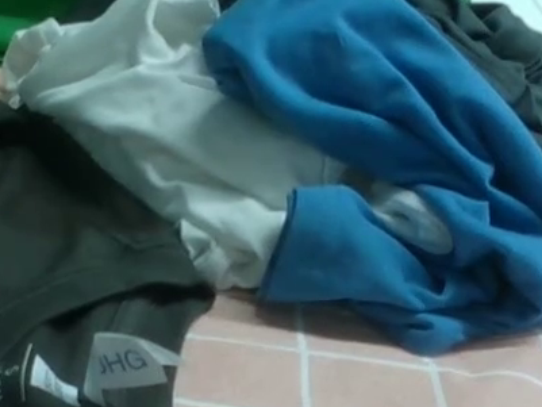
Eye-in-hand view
Query: Is the spot at (60, 7) in front of the spot at (120, 221), as seen from the camera? Return a boolean.
Result: False
Query: Do you think the spot at (89, 26) or the spot at (204, 375) is closer to the camera?
Result: Looks like the spot at (204, 375).
Query: How far would I have to move to get from the spot at (388, 330) to the spot at (60, 7) in a straight line?
Result: Roughly 28.5 centimetres.
